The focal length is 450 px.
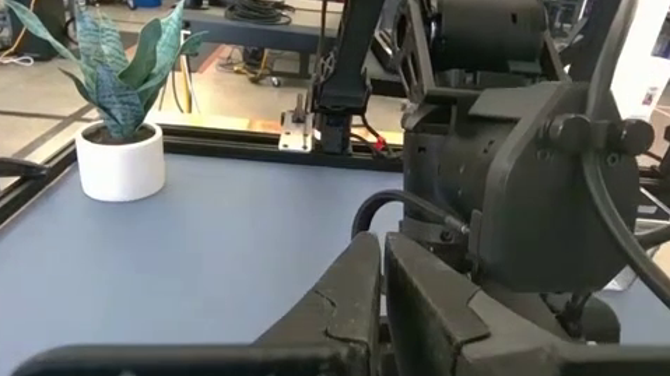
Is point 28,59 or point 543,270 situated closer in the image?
point 543,270

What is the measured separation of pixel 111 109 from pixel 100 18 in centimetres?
11.4

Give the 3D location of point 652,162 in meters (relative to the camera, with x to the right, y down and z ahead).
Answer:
(0.585, -0.046, 0.818)

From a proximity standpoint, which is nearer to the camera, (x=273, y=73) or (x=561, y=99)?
(x=561, y=99)

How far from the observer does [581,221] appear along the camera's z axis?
161 millimetres

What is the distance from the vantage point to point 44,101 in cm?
299.9

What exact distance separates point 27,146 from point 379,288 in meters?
2.882

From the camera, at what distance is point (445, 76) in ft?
0.697

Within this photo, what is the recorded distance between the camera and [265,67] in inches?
142.36

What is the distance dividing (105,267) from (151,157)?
0.158m

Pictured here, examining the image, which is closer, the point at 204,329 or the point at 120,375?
the point at 120,375

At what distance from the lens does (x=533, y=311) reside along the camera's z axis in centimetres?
19.3

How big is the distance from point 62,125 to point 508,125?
3075mm

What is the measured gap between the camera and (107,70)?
47.6 centimetres

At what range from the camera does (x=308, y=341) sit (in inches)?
2.30

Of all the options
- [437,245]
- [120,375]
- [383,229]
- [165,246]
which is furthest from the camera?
[383,229]

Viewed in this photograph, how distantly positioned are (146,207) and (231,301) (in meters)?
0.193

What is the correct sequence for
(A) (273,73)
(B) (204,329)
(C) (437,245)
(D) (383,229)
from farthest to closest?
(A) (273,73) → (D) (383,229) → (B) (204,329) → (C) (437,245)

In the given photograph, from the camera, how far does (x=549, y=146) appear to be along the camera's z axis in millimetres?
156

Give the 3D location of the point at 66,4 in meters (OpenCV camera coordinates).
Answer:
(-2.237, -1.528, 3.723)

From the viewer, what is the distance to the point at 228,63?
12.912ft

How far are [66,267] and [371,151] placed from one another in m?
0.451

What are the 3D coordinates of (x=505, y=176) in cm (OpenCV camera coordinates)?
(5.9, -0.4, 15.5)
